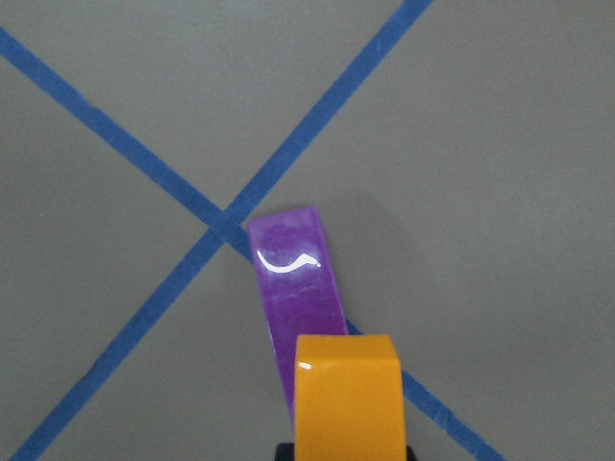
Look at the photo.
[request] please estimate depth for pixel x=197, y=50
[reply] 205 mm
[request] Estimate depth: pixel x=553, y=19.
[reply] 204 mm
[request] At what distance from the camera does pixel x=363, y=380 appear?
[reply] 127 mm
